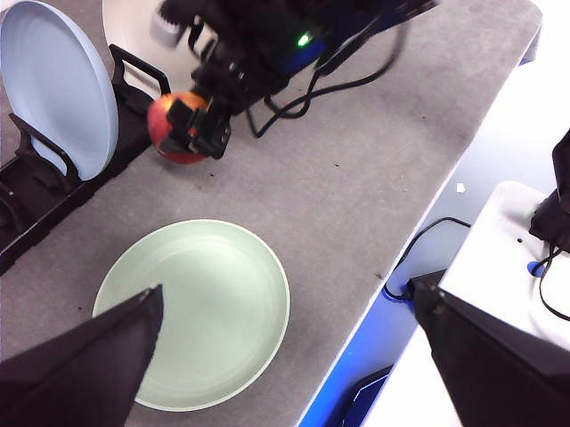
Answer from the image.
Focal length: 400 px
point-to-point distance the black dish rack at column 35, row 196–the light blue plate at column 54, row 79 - 145 millimetres
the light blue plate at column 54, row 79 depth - 483 millimetres
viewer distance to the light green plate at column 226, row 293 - 452 millimetres
